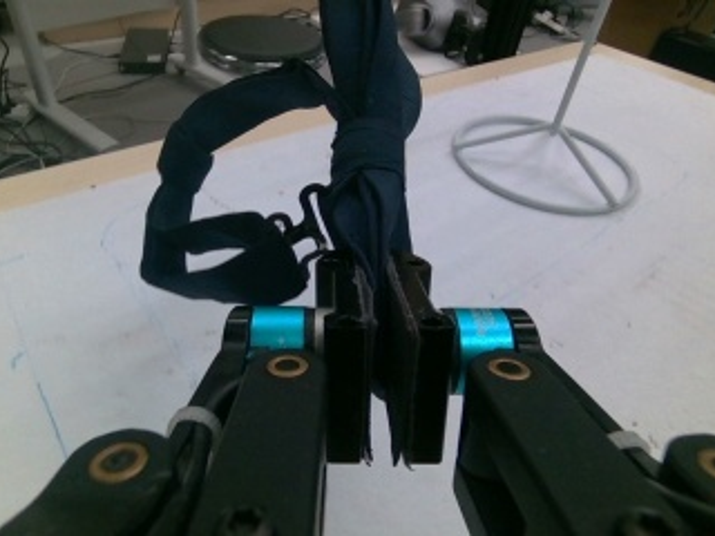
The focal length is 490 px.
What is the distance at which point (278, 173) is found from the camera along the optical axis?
33.0 centimetres

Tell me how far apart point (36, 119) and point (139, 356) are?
1.722 meters

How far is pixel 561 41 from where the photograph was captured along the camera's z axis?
291.2cm

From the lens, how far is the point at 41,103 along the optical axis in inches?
58.63

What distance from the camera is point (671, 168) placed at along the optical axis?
40.3 cm

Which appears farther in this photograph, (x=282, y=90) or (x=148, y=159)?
(x=148, y=159)

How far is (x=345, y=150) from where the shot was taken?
11.8cm

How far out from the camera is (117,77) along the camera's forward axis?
1877 mm

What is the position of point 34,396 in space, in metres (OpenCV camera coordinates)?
(-0.132, 0.053, 0.188)

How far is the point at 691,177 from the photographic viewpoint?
39.4 centimetres

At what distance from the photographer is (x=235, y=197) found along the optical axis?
304 mm

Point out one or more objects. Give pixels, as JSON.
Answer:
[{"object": "bow tie", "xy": [374, 146]}]

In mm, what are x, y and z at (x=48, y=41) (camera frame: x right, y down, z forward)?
(-1380, -1012, 2050)

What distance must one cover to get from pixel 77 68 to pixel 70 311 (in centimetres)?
212.6

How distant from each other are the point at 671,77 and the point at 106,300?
698 millimetres

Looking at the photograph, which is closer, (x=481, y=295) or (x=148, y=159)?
(x=481, y=295)

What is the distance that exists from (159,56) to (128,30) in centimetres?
35.9

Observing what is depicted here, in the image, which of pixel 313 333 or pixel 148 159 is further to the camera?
pixel 148 159
